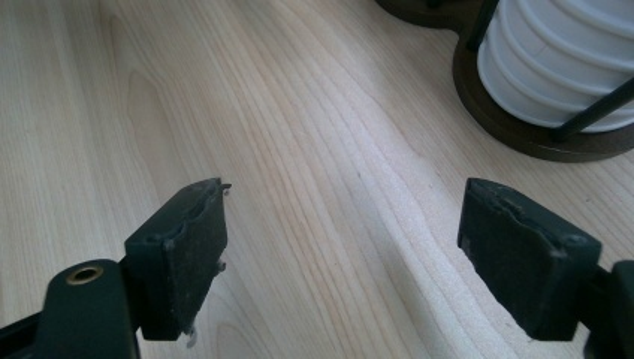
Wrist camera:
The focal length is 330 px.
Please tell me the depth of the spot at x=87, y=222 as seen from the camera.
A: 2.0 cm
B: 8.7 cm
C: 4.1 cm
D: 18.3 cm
D
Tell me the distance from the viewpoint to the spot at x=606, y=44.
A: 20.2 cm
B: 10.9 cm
B
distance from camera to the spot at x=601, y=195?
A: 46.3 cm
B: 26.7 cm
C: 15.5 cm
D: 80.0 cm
C
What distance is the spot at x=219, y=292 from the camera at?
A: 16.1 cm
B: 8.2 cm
A
